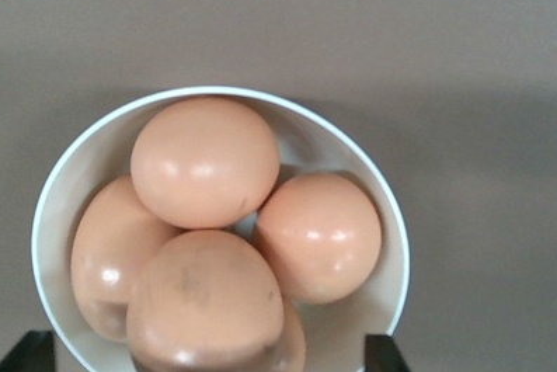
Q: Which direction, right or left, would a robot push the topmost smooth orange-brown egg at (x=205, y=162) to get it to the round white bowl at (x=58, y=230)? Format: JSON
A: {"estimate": "left"}
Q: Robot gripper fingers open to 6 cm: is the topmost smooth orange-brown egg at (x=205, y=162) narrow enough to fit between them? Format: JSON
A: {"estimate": true}
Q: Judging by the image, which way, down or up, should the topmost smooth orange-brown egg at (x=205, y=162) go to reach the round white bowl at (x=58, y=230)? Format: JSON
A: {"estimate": "down"}
